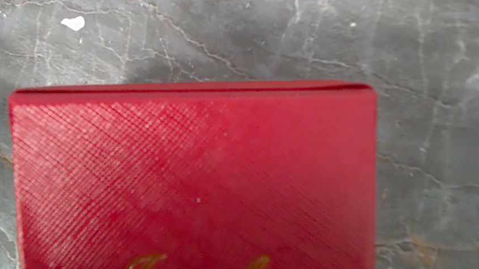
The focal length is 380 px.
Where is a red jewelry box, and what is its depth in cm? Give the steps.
Location: (196, 196)
Edge pixels: (21, 257), (374, 257)
Apparent size = 374 - 21 = 353 px
Actual size ≈ 8.0 cm
Distance from the camera = focal length · actual size / apparent size = 380 · 8.0 / 353 = 8.6 cm
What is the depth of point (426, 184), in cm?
12.8
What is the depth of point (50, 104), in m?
0.084
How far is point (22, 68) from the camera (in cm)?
17.6
